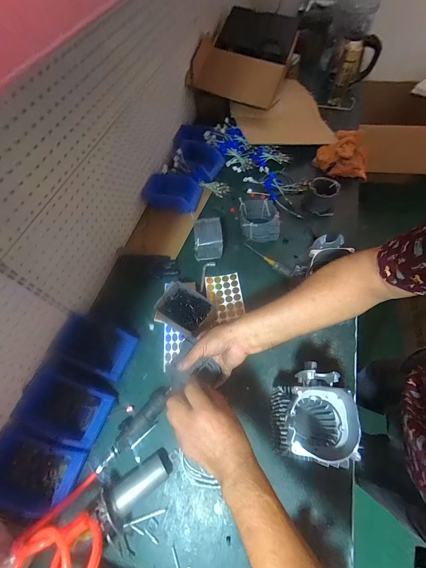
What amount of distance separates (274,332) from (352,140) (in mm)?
988

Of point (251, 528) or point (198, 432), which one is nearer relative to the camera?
point (251, 528)

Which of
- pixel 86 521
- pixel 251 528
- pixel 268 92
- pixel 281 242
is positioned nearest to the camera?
pixel 251 528

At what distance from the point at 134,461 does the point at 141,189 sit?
78.8cm

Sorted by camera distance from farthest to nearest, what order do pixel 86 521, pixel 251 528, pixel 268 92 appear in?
pixel 268 92
pixel 86 521
pixel 251 528

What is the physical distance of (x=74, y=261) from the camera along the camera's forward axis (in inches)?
25.09

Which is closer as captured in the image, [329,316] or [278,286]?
[329,316]

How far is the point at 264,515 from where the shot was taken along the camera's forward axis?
0.279m

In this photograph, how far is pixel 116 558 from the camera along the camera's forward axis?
0.483 meters

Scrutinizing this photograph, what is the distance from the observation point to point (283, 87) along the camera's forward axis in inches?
43.95

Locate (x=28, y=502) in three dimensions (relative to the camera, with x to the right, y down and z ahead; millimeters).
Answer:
(-367, 436, 493)

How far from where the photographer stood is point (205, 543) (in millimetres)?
492

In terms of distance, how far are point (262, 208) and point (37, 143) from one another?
0.626 meters

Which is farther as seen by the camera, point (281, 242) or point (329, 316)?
point (281, 242)

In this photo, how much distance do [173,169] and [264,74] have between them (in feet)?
2.529

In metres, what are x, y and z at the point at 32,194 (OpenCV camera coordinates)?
(-0.354, -0.176, 0.486)

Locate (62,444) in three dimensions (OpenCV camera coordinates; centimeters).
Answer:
(-32.4, 34.5, 53.2)

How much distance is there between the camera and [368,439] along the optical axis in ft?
2.570

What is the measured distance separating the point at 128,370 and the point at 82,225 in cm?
38.9

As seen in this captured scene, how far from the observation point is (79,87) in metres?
0.522

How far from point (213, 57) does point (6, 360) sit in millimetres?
1410

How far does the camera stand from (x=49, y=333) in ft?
1.985

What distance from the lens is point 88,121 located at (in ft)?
1.847
